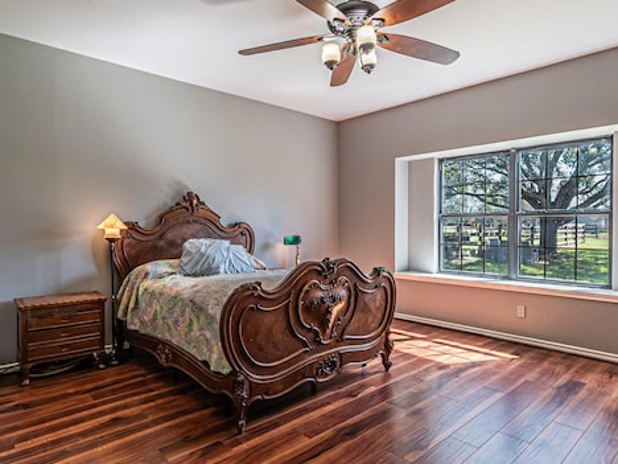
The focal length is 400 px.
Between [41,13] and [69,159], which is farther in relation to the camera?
[69,159]

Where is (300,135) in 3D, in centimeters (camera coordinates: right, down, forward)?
(-12, -133, 545)

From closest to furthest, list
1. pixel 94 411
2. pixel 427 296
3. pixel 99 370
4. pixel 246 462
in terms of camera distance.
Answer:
1. pixel 246 462
2. pixel 94 411
3. pixel 99 370
4. pixel 427 296

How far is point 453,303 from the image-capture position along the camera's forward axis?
4744 mm

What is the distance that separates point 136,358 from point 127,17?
9.55 ft

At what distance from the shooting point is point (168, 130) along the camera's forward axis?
4198 mm

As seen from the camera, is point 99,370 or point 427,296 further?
point 427,296

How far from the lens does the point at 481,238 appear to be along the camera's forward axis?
4855mm

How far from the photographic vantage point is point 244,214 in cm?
484

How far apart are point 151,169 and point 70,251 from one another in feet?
3.56

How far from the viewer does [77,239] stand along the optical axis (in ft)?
12.0

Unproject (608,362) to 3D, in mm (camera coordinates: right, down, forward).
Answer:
(2675, 1166, 3584)

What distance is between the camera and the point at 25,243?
134 inches

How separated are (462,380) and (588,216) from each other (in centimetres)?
221

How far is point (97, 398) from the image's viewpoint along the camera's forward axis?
290 centimetres

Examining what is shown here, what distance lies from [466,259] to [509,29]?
9.02ft

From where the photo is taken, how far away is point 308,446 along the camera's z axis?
228 centimetres

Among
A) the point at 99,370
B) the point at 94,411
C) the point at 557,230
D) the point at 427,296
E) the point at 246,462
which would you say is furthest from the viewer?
the point at 427,296

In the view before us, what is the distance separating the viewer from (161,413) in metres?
2.68

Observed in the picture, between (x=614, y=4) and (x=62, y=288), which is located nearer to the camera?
(x=614, y=4)

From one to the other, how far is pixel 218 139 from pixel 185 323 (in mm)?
2446

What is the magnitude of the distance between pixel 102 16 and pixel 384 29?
215 centimetres

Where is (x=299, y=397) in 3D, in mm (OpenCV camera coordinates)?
(-72, 1202, 2930)
